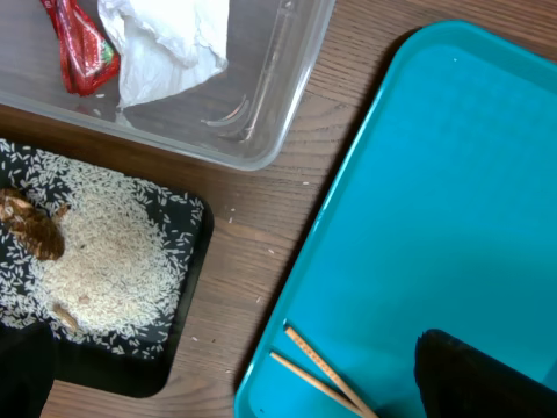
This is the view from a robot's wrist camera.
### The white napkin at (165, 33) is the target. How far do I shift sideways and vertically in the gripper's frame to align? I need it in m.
Left 0.051 metres, then up 0.068 metres

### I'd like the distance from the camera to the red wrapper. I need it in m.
0.276 metres

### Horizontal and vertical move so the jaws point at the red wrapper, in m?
Left 0.108 metres, then up 0.050 metres

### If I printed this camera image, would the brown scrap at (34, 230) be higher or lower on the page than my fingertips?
Higher

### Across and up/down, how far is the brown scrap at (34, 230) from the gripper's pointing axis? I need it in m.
Left 0.165 metres, then down 0.076 metres

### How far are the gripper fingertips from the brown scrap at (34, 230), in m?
0.266 metres

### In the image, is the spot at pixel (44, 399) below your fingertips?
Yes

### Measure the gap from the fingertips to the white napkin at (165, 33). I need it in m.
0.236 metres

